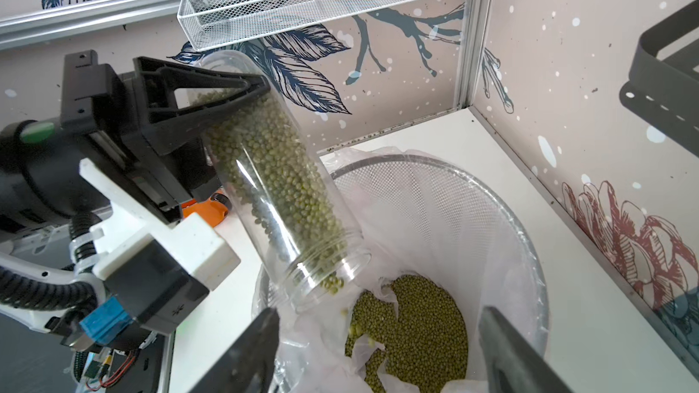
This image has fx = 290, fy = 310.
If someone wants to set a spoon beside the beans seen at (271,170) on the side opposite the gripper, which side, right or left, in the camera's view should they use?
left
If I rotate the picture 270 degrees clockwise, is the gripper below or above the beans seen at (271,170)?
above
